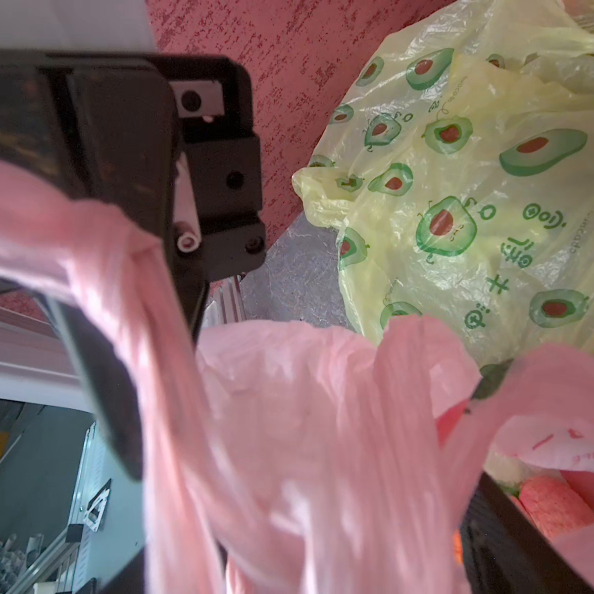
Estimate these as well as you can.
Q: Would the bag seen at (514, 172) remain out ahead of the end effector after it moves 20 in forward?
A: No.
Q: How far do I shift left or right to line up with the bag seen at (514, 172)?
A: Right by 0.162 m.
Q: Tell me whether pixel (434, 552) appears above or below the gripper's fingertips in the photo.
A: Below.
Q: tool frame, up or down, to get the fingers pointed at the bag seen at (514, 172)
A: Up.
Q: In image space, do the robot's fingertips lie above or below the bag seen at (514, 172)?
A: Below.
